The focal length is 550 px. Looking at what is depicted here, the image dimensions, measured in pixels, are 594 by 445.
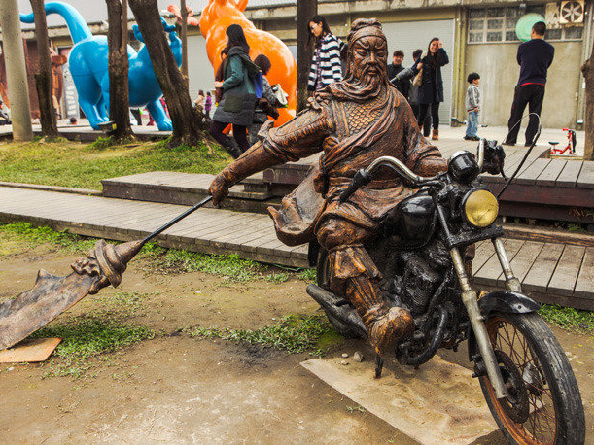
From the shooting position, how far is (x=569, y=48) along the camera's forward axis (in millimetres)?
18830

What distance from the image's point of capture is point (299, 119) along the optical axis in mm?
3016

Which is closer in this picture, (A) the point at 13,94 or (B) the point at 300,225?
(B) the point at 300,225

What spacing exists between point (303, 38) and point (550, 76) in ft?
45.7

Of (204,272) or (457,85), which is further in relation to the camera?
(457,85)

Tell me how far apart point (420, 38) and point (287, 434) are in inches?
794

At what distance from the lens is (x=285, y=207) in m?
3.23

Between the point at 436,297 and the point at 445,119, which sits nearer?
the point at 436,297

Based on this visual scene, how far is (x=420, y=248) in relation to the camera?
2.64 m

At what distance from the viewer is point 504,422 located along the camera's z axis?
2381mm

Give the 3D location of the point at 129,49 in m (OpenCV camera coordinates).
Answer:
(-4.42, -4.59, 14.36)

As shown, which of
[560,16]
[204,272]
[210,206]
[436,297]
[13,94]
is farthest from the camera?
[560,16]

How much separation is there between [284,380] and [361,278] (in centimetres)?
84

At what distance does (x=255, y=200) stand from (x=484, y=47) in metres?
16.6

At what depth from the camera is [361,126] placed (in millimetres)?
2884

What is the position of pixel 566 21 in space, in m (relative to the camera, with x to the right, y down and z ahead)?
(9.06, -6.75, 18.47)

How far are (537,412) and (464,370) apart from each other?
30.0 inches

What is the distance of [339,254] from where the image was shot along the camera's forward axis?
2685mm

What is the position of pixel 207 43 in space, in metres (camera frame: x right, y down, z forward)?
(-1.94, -3.90, 11.82)

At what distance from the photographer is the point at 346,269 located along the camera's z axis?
2.64 m

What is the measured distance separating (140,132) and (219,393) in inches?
456

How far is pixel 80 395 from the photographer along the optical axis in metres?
2.91

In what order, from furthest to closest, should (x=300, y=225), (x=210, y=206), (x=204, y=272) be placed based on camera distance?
(x=210, y=206) → (x=204, y=272) → (x=300, y=225)
